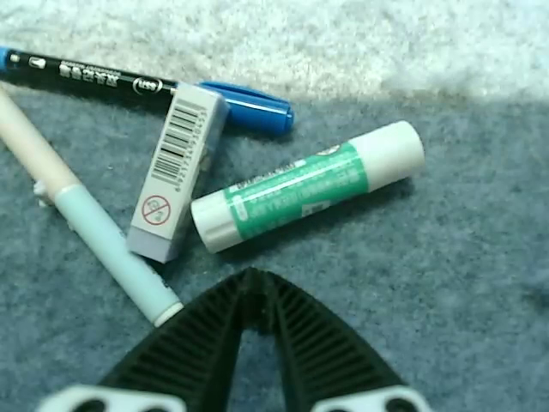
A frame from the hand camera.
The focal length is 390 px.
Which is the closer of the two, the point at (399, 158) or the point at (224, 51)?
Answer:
point at (399, 158)
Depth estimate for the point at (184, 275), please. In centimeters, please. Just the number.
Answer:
13.9
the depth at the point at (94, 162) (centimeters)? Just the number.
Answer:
14.9
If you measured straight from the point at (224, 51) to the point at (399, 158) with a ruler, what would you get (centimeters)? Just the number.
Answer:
8.4
